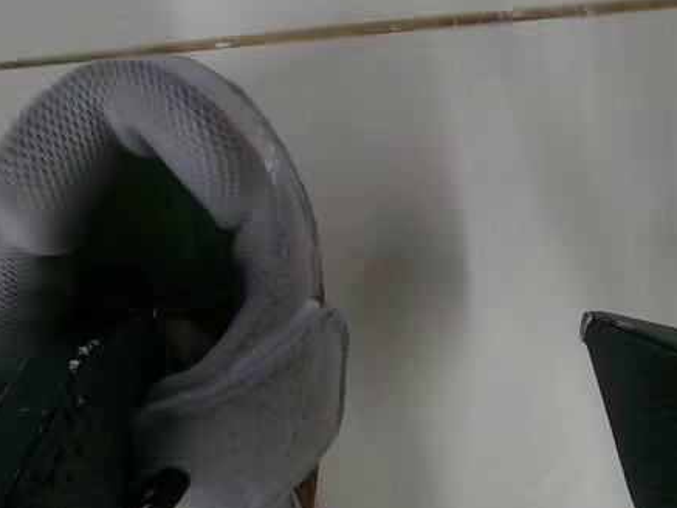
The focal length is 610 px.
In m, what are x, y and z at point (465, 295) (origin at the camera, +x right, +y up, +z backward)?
(0.027, -0.009, -0.132)

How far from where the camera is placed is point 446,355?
0.131 m

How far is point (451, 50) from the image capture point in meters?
0.134

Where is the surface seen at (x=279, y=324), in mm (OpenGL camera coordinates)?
(-8, -10, -84)

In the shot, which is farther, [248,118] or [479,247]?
[479,247]

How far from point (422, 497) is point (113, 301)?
0.077m

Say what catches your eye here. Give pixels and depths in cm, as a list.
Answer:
- grey shoe (239, 425): 8.3 cm

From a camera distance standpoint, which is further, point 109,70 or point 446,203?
point 446,203

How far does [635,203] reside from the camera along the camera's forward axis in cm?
13.1

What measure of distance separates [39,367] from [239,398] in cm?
2.6

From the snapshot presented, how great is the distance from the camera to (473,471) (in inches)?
5.11

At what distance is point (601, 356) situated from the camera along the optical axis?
0.100 metres

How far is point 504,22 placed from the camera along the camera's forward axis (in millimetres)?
134

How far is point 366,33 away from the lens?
5.32 inches

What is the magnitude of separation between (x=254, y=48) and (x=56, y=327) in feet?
0.247

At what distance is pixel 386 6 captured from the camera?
135 millimetres
